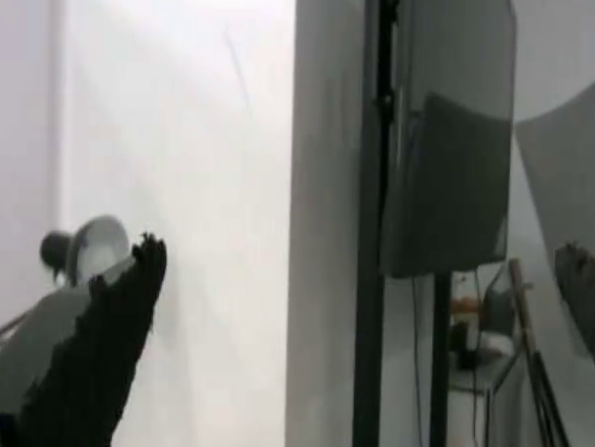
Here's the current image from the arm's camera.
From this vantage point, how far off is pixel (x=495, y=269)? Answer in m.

I'd estimate 2.487 meters.

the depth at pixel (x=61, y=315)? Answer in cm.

Looks like 8.7 centimeters.

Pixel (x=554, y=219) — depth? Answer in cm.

I'd estimate 153.7 centimeters.

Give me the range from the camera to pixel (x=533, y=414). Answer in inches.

Somewhere near 106.8 inches.

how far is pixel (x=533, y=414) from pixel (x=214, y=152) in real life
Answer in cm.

About 256.8 centimeters apart.

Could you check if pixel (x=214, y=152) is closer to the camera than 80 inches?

yes

